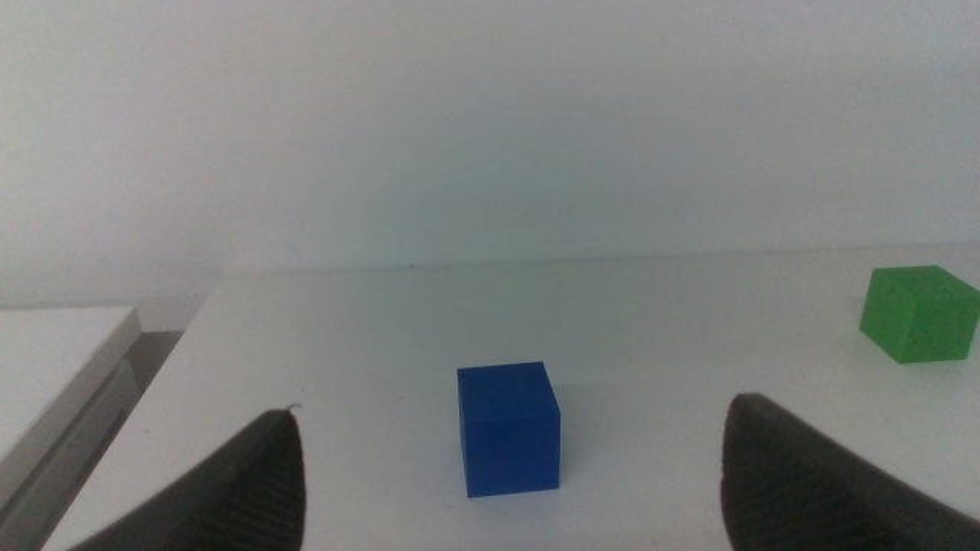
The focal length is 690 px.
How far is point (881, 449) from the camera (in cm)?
40.1
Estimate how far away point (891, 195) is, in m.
0.632
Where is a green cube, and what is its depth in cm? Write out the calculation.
Location: (921, 314)
Edge pixels: (920, 267), (920, 361)
Size in pixels = 361 - 267 = 94 px
True size ≈ 6.7 cm
Depth = focal length · true size / size in pixels = 690 · 6.7 / 94 = 49.2 cm
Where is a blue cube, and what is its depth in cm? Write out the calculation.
Location: (509, 404)
Edge pixels: (505, 366), (515, 491)
Size in pixels = √((515 - 505)² + (491 - 366)²) = 125 px
True size ≈ 6.7 cm
Depth = focal length · true size / size in pixels = 690 · 6.7 / 125 = 37.0 cm
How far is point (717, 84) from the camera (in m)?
0.582
